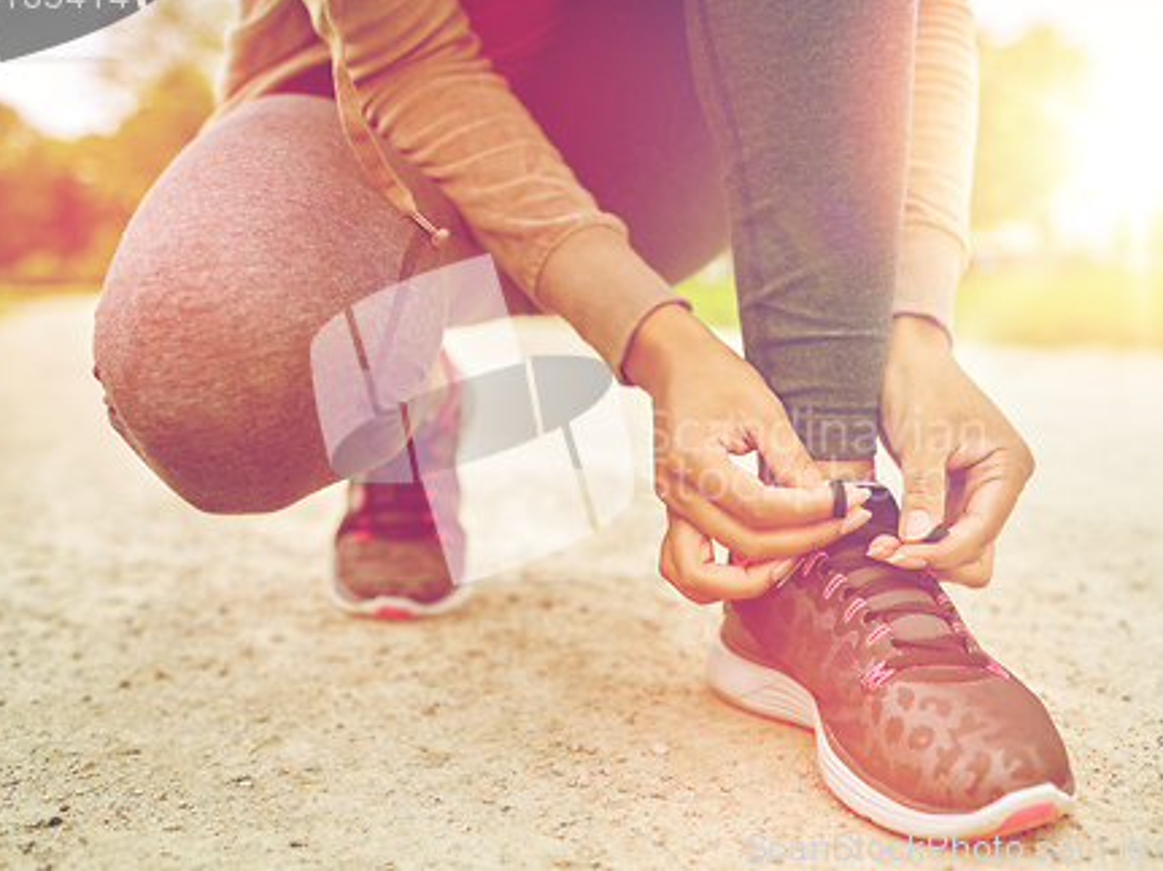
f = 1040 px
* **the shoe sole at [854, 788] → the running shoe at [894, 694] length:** 56 mm
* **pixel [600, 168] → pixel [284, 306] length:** 334 mm
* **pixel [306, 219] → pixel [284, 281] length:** 45 mm
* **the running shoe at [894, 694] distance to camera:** 581 mm
